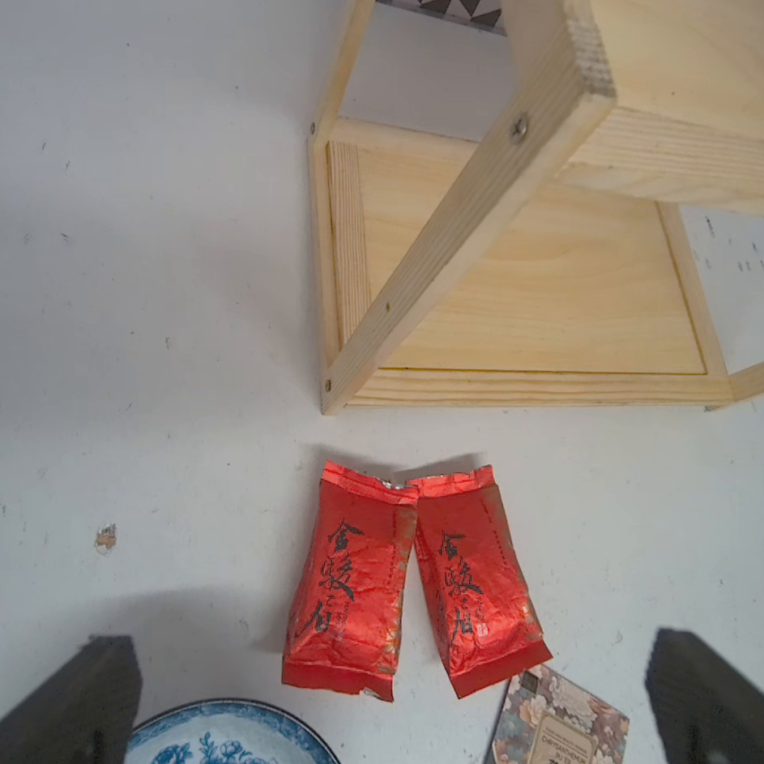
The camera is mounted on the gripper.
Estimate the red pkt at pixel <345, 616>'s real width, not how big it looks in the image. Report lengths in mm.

Looks like 50 millimetres.

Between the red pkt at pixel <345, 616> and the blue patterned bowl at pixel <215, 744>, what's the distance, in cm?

Straight line: 7.3 centimetres.

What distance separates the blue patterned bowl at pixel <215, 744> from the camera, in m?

That's 0.234 metres.

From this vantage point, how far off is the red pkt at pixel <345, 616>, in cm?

I'd estimate 26.0 centimetres.

